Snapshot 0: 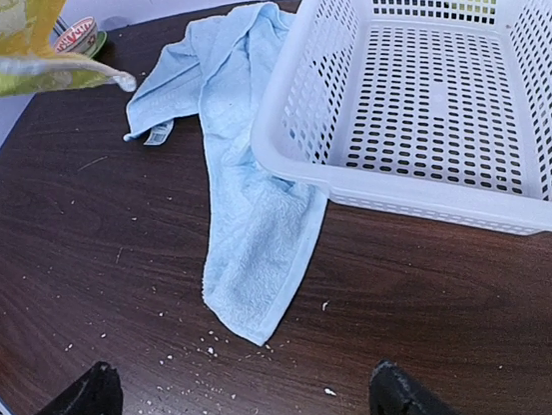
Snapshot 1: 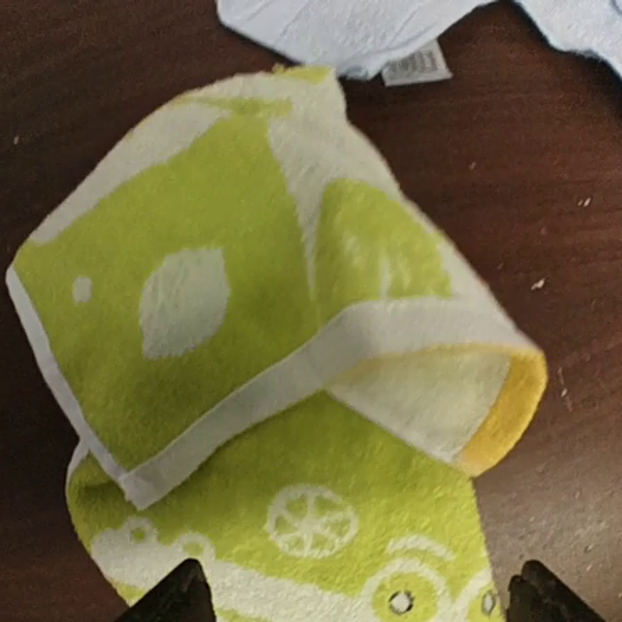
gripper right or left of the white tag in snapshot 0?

right

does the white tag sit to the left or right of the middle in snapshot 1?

right

